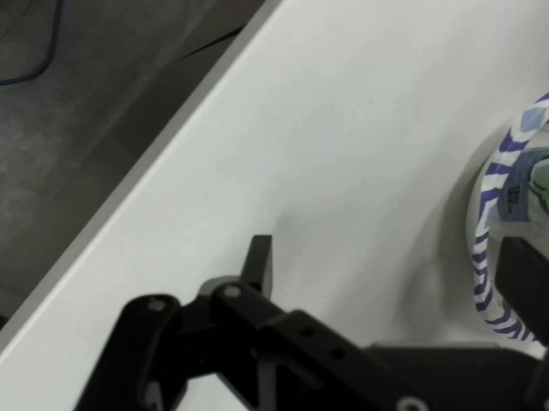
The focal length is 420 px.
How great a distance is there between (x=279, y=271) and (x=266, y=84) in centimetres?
8.7

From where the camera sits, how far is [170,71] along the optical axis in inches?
36.70

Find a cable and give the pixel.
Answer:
(15, 79)

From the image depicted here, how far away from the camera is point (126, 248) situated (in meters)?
0.17

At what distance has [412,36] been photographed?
0.644ft

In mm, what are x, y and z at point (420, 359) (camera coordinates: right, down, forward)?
(32, 34, 89)

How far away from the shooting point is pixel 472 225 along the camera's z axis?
21.7 centimetres

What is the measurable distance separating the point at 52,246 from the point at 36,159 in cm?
19.1

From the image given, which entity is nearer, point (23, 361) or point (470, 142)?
point (23, 361)

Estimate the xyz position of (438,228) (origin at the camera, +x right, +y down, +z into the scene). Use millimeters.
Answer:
(93, 13, 232)

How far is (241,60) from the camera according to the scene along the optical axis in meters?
0.17

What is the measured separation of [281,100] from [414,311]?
0.15 m

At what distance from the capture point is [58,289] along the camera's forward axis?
0.558ft

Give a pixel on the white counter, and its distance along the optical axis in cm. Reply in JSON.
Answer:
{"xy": [336, 142], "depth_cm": 19.6}

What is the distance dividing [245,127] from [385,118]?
0.234 feet

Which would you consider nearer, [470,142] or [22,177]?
[470,142]

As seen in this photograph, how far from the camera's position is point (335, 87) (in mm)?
189

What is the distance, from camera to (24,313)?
177 millimetres
